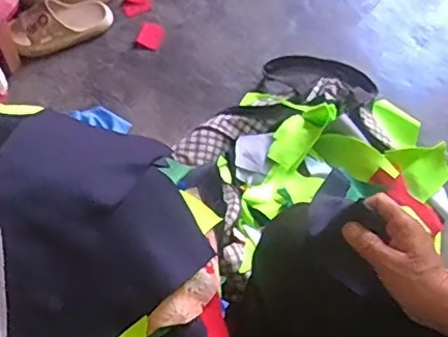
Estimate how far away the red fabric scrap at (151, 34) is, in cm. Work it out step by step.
Edge pixels: (157, 23), (145, 50)
True size ≈ 6.0 cm
Size in the image = √((157 - 145)² + (50 - 23)²) = 30 px
Focal length ≈ 580 px
Distance from the camera = focal length · true size / size in the image = 580 · 6.0 / 30 = 116.0 cm
